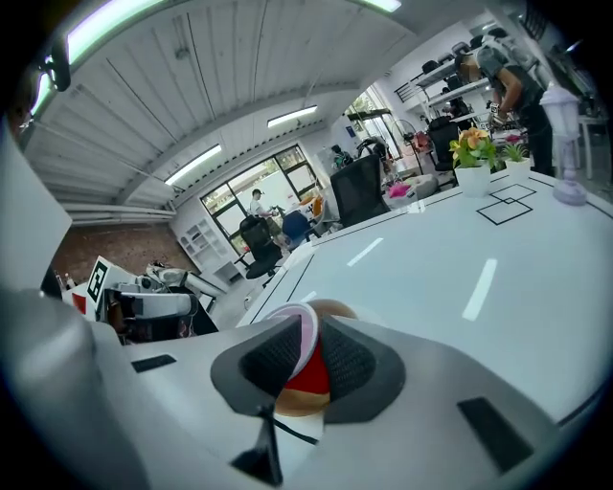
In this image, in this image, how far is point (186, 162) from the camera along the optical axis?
7.230 ft

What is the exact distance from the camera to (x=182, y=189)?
3.009m

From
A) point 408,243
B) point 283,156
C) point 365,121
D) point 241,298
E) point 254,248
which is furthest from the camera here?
point 365,121

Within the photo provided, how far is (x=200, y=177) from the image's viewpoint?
10.348ft

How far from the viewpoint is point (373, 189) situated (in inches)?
41.37

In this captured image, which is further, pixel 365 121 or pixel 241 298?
pixel 365 121

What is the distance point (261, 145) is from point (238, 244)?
2967 millimetres

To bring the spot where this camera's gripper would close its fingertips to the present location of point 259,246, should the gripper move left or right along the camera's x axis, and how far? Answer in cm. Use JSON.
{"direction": "left", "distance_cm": 71.7}

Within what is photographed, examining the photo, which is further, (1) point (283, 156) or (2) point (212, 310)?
(1) point (283, 156)

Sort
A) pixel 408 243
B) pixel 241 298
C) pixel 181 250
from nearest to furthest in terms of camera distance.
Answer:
pixel 408 243 < pixel 241 298 < pixel 181 250

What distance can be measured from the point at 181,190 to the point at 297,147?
11.723ft

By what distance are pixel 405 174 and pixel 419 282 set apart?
13.142ft

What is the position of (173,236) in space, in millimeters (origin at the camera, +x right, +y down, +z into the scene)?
(-3582, -233, 3086)

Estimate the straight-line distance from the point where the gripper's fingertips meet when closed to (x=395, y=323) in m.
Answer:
0.120

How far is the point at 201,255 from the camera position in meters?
3.405

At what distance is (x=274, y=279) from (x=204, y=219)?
3.947 metres

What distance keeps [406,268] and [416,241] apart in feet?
0.233

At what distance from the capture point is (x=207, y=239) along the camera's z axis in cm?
339.8

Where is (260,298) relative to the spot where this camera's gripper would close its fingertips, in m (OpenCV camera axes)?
(-0.120, 0.090, 0.263)

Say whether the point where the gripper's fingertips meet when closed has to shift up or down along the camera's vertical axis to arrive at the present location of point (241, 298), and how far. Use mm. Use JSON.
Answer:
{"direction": "down", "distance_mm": 978}

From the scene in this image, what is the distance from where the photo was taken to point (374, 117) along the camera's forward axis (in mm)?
4575

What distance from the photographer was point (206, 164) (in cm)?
278.7

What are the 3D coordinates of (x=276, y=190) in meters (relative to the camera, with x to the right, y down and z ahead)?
(-0.899, -1.601, 4.044)

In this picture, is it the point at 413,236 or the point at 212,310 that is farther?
the point at 212,310

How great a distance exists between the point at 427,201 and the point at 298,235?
1.960 meters

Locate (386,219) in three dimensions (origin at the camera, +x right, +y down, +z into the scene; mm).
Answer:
(215, -70, 361)

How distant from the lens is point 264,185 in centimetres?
392.5
